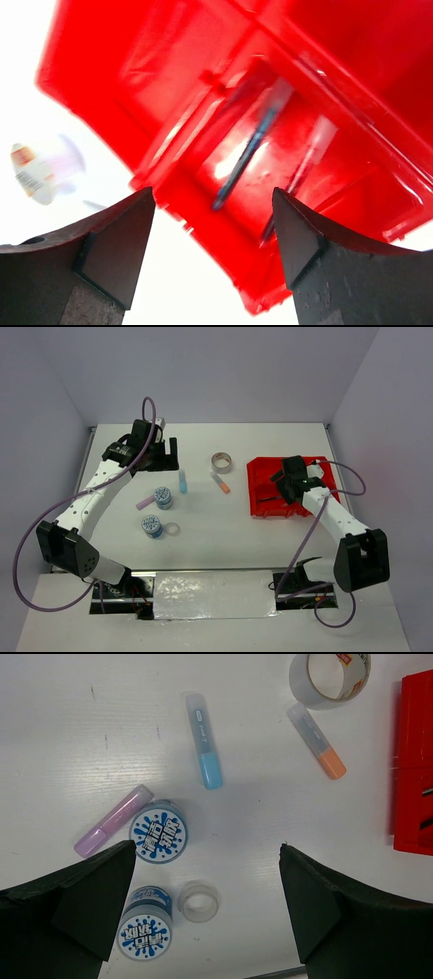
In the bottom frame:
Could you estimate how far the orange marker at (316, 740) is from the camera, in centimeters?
About 35.4 centimeters.
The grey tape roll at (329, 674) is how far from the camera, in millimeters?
355 millimeters.
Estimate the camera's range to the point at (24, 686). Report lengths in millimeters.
301 millimeters, roughly.
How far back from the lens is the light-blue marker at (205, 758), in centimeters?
33.4 centimeters.
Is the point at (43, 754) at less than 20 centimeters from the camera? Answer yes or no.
No
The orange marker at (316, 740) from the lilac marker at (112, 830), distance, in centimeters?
They're about 29.2 centimeters apart.
